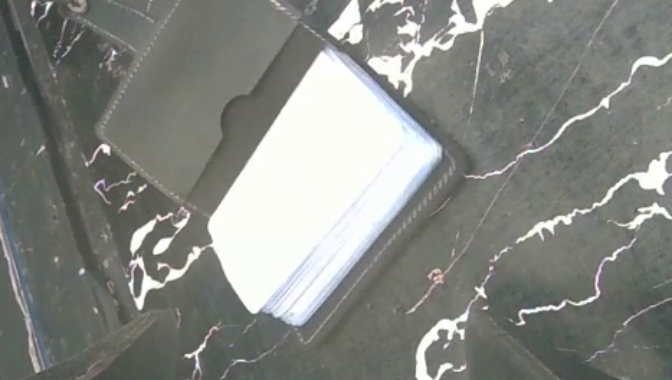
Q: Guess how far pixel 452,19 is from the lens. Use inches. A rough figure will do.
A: 10in or so.
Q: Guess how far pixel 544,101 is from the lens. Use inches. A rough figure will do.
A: 9in or so.
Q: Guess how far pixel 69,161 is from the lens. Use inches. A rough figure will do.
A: 15in or so.
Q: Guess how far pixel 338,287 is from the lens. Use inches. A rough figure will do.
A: 10in or so.
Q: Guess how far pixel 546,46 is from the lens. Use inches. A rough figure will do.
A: 9in or so.
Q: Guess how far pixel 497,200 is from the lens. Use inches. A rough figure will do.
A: 9in or so.
